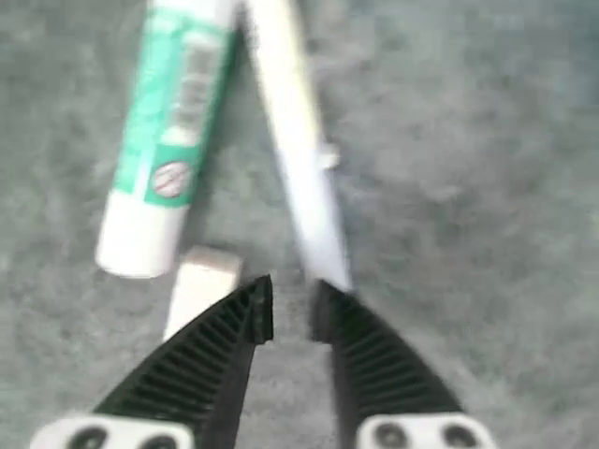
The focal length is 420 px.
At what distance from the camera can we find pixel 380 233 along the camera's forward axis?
5.22 inches

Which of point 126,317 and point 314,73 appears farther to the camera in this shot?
point 126,317

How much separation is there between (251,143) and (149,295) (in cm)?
6.0

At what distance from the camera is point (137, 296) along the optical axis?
0.450ft

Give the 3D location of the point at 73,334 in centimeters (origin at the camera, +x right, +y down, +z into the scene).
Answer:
(-7.8, 3.6, 14.1)

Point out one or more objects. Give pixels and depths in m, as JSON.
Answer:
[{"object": "glue stick", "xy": [164, 140], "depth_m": 0.108}]

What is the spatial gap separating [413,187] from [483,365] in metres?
0.068

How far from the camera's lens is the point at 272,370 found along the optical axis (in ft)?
0.479

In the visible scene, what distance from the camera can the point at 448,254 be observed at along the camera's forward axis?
135 mm

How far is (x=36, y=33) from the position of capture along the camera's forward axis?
0.378 ft

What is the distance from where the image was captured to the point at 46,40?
116 mm

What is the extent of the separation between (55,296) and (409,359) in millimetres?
112

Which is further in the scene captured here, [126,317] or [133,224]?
[126,317]

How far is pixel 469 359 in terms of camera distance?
0.477 feet

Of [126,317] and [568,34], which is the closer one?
[568,34]

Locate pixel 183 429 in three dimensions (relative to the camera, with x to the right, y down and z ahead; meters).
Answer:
(-0.021, 0.035, 0.073)

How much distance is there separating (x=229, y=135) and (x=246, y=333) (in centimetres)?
5.7

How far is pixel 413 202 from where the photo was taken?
0.426 feet
